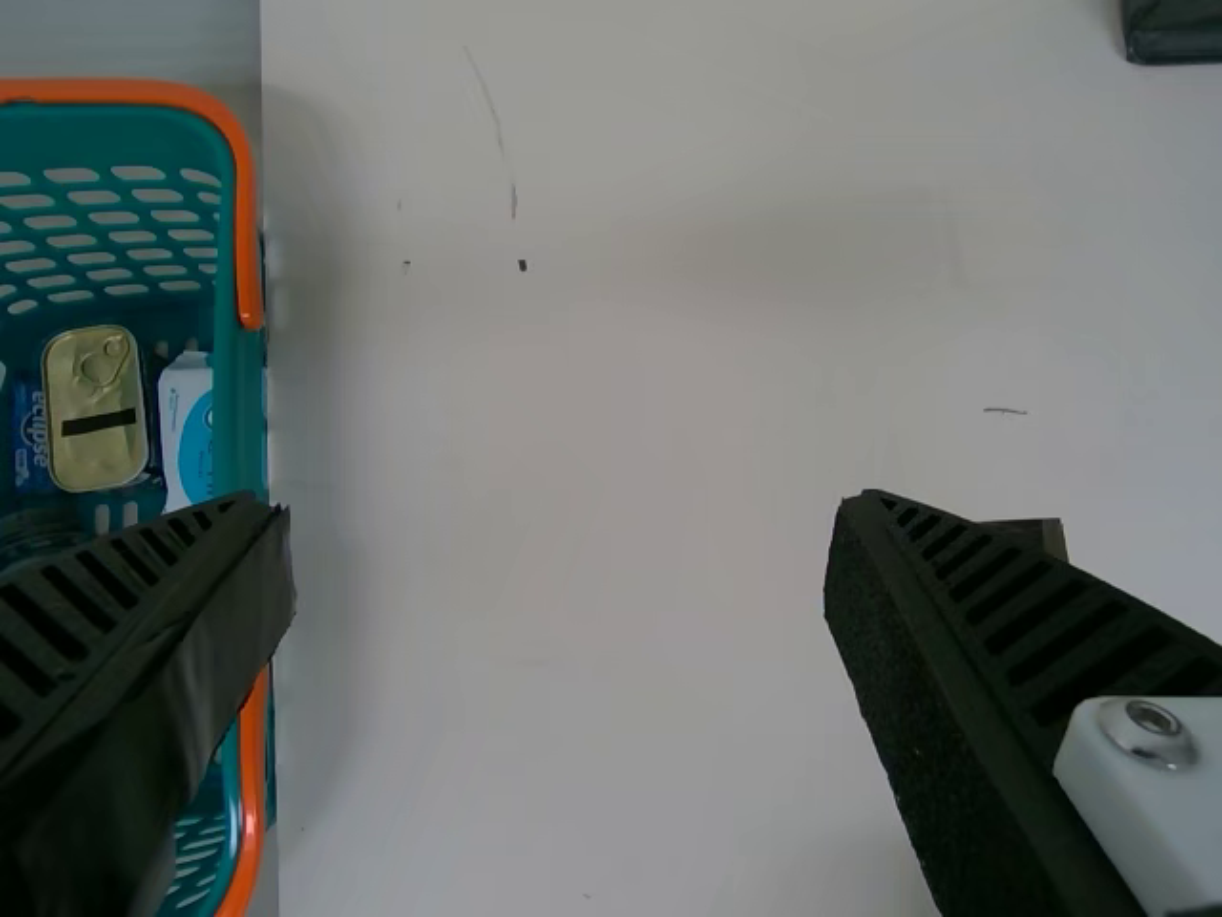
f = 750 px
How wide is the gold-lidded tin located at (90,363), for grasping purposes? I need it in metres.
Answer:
Roughly 0.055 m.
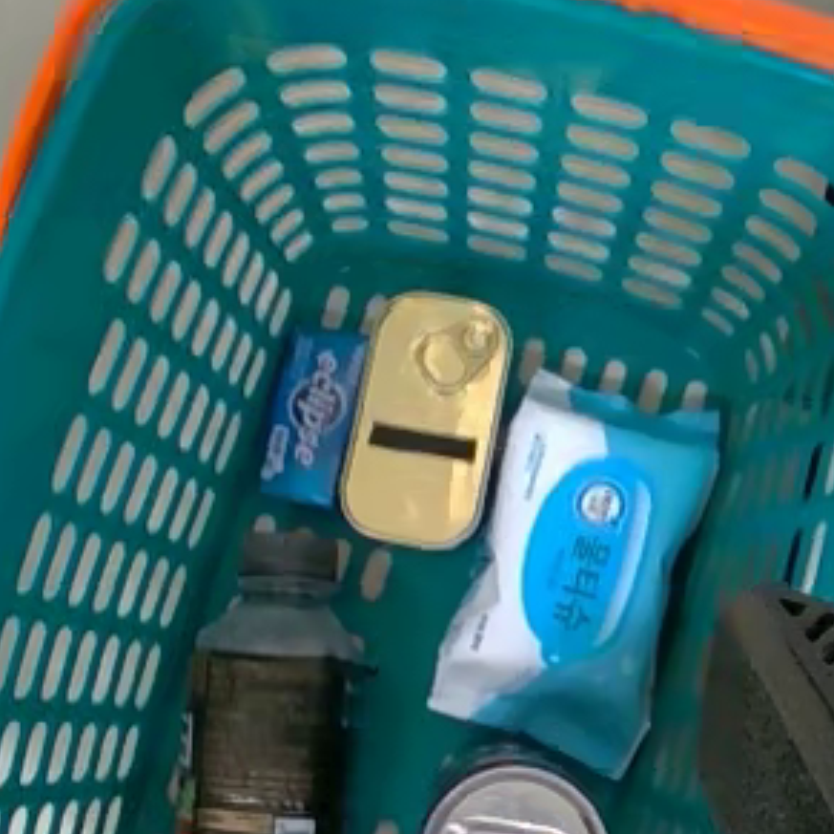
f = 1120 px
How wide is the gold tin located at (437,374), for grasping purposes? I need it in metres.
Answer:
Roughly 0.056 m.
